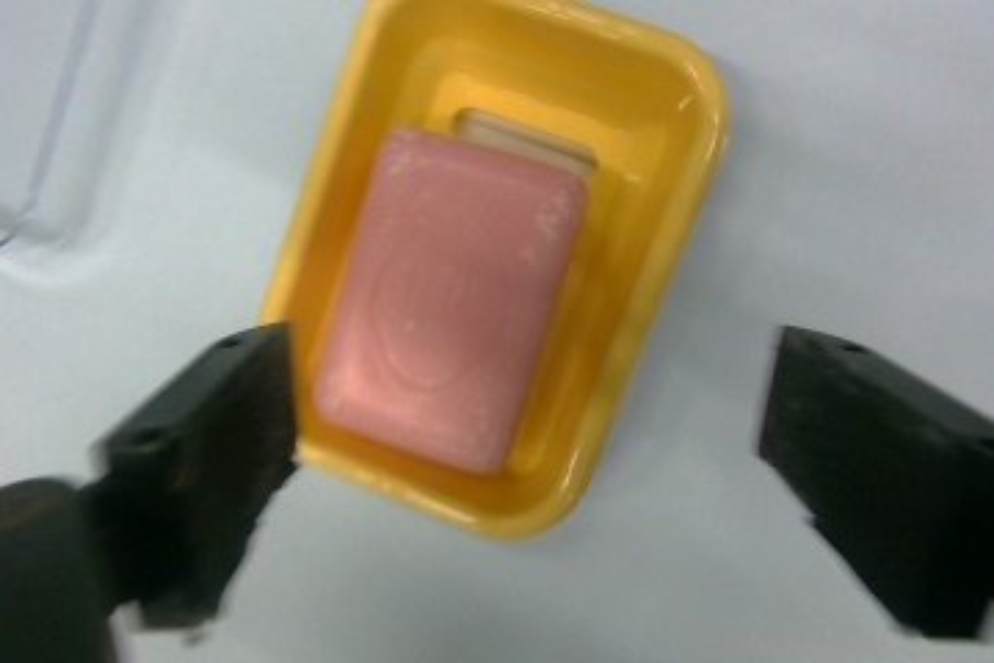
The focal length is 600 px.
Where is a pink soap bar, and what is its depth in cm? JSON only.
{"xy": [451, 319], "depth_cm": 14.2}
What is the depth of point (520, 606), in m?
0.188
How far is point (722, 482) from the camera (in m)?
0.177
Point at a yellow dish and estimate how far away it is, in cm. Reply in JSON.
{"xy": [658, 178], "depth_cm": 15.2}
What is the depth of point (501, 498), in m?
0.153
